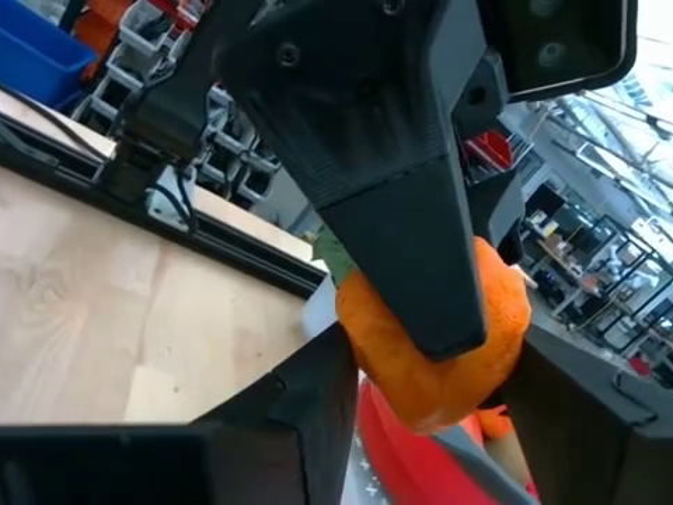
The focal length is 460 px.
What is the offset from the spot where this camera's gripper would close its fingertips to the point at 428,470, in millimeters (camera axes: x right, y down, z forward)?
(25, 91, 115)

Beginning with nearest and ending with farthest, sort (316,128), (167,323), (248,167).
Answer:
(316,128), (167,323), (248,167)

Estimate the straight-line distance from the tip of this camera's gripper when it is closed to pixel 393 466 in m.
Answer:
0.167

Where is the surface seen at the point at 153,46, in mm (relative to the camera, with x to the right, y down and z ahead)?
(-730, -826, 1886)

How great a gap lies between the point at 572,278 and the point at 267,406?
6.041 metres

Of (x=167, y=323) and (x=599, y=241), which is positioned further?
(x=599, y=241)

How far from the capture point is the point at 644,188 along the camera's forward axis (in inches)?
192.56

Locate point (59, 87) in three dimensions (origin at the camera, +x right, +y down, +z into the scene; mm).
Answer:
(-1111, -666, 1927)

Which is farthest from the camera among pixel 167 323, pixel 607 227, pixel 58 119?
pixel 607 227

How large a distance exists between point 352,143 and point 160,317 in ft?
1.387

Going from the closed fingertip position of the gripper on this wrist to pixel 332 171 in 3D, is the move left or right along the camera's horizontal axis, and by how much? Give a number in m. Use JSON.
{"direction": "left", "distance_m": 0.022}

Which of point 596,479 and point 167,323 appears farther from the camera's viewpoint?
point 167,323

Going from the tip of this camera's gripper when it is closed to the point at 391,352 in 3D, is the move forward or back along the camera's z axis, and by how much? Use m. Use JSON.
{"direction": "back", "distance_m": 0.022}

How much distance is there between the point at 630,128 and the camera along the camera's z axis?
4865 millimetres

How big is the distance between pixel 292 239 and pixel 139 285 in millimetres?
342

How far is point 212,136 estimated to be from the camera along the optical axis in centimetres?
212.7

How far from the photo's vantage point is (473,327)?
0.076 m

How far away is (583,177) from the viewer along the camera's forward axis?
5211 mm

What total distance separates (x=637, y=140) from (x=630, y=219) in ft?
2.983

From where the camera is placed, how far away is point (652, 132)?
465.9 centimetres

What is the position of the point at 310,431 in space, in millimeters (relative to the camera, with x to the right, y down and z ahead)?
(-3, 25, 62)

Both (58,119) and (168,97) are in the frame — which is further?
(58,119)

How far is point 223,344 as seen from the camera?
1.620 feet

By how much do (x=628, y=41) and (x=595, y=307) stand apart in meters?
5.986

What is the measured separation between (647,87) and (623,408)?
573.5cm

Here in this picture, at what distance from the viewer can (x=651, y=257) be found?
4.884 metres

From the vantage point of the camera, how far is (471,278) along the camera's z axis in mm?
78
